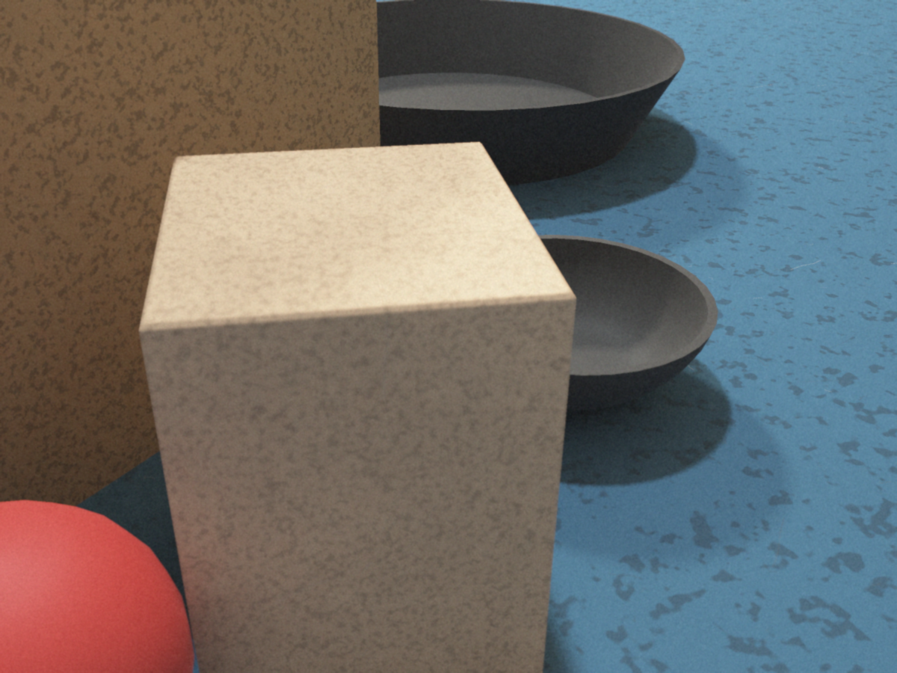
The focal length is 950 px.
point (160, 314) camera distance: 15 cm
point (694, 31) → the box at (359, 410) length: 67 cm
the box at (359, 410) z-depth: 17 cm
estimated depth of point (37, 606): 15 cm
